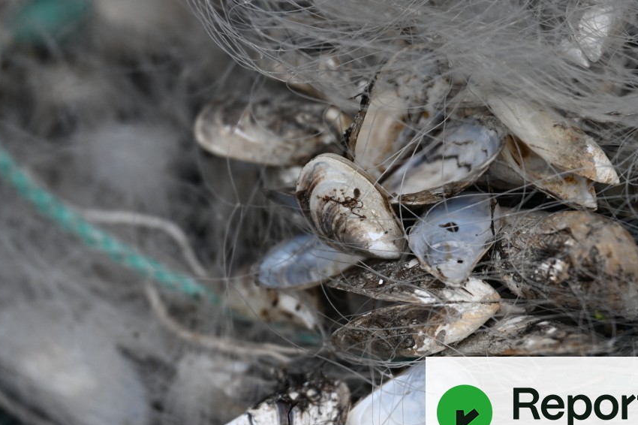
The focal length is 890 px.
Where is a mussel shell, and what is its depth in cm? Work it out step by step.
Pixel: (402, 283)
Opposite edges: (330, 278), (491, 294)
Span in the image = √((491 − 330)² + (294 − 278)²) = 162 px
Real span ≈ 2.6 cm
Depth = focal length × real span / span in the image = 890 × 2.6 / 162 = 14.3 cm
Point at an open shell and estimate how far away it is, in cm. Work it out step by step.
Pixel: (420, 324)
Opposite edges: (338, 345), (498, 302)
Span in the image = √((498 − 338)² + (345 − 302)²) = 166 px
Real span ≈ 2.6 cm
Depth = focal length × real span / span in the image = 890 × 2.6 / 166 = 13.9 cm
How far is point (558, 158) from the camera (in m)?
0.136
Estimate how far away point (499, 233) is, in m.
0.141
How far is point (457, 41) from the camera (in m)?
0.144
